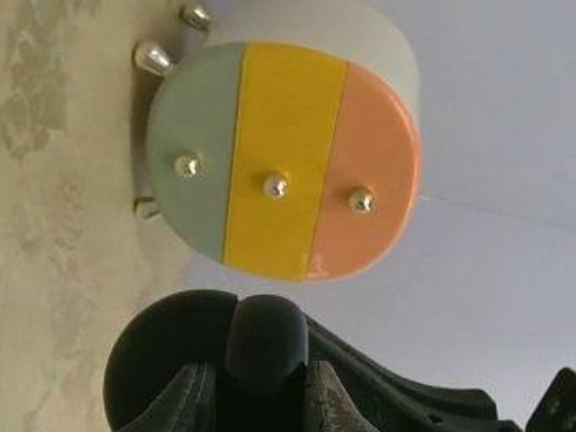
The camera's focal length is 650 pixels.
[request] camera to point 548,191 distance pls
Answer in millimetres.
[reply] The camera is 914 mm from point 548,191.
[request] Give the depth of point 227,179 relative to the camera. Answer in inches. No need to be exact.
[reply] 22 in from the camera.
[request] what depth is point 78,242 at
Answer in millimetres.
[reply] The camera is 508 mm from point 78,242.
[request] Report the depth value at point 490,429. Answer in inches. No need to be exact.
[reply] The depth is 11 in.
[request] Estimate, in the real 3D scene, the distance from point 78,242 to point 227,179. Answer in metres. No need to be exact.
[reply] My estimate is 0.14 m.
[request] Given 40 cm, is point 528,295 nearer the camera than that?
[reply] no
